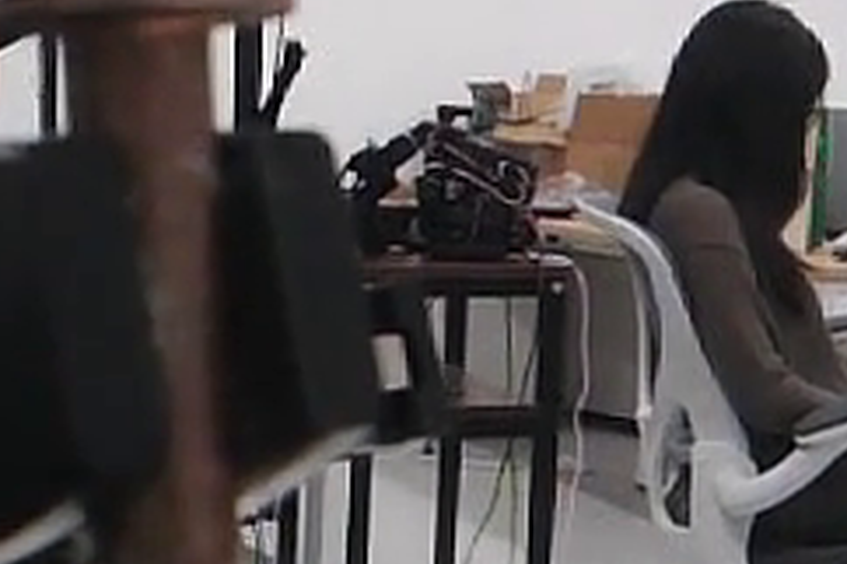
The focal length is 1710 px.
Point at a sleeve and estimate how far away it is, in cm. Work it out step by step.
Location: (768, 394)
Edge pixels: (668, 200), (797, 421)
Size in the image = sqrt((797 - 668)^2 + (421 - 200)^2) = 256 px
Real size ≈ 38.5 cm
Distance from the camera = focal length * real size / size in the image = 1710 * 38.5 / 256 = 257.2 cm
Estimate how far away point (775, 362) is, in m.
2.571
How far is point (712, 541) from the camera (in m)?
2.669
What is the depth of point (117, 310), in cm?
10.7
